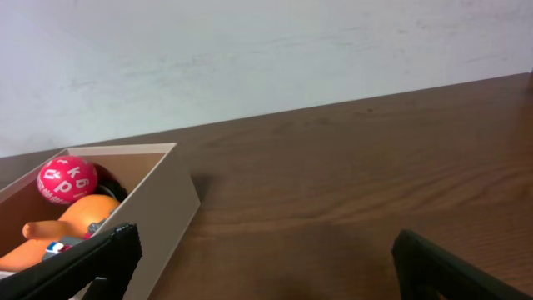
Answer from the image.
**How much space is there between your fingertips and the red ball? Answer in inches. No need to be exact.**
14

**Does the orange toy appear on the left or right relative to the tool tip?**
left

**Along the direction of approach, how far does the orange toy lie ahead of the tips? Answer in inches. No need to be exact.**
7

